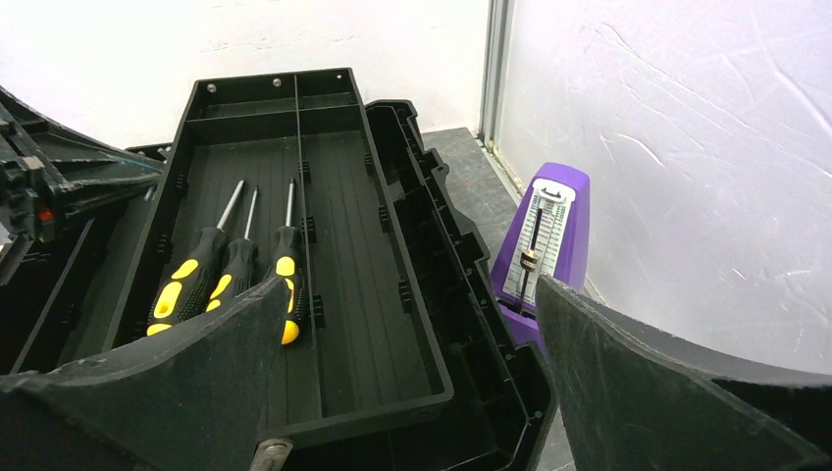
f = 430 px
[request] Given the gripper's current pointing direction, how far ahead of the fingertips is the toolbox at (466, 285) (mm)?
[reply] Approx. 82 millimetres.
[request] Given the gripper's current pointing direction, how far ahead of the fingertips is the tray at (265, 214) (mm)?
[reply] Approx. 123 millimetres.
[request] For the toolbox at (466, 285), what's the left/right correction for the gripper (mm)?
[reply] Right 38 millimetres.
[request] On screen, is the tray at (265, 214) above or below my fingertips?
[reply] Above.
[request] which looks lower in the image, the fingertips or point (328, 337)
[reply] Point (328, 337).
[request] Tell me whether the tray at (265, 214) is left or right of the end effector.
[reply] Left.
